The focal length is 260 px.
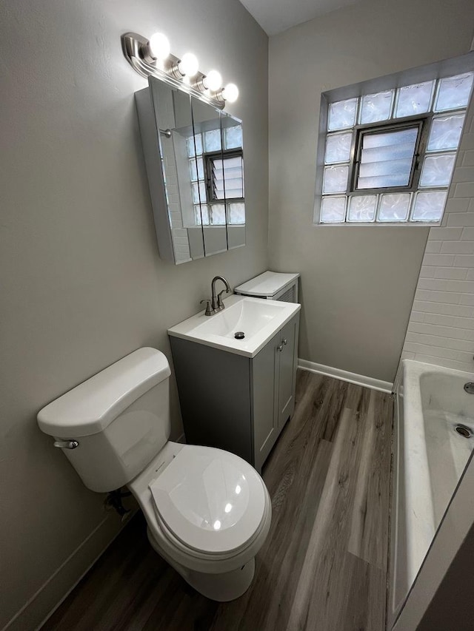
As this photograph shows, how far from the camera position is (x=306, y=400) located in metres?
2.02

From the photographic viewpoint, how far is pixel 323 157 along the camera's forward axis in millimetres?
1883

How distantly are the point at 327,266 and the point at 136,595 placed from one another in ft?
6.83

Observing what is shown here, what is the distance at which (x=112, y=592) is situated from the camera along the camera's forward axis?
1.05 m

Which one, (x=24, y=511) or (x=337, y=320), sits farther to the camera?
(x=337, y=320)

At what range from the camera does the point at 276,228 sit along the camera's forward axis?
2.10 metres

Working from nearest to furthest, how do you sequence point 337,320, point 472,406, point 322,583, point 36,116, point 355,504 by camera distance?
point 36,116 < point 322,583 < point 355,504 < point 472,406 < point 337,320

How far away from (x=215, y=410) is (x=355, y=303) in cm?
131

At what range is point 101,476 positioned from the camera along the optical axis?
93cm

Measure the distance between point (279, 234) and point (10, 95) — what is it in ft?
5.56

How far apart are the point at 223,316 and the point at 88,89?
107cm

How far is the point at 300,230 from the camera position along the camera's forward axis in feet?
6.57

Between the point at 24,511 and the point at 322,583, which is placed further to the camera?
the point at 322,583

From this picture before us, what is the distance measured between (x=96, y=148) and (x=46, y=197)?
26cm

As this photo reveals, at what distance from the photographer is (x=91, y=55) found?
33.2 inches

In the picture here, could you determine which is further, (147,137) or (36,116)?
(147,137)

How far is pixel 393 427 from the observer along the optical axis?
1728 mm

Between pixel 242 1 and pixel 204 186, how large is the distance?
3.58ft

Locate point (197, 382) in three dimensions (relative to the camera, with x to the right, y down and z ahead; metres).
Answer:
(-0.21, 0.35, 1.35)

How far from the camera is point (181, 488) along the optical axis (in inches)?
38.2

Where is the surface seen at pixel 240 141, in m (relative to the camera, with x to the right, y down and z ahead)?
(0.02, -1.01, 1.50)

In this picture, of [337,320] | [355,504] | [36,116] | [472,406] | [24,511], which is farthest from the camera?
[337,320]

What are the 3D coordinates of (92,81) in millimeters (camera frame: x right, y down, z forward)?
(-476, -775, 859)
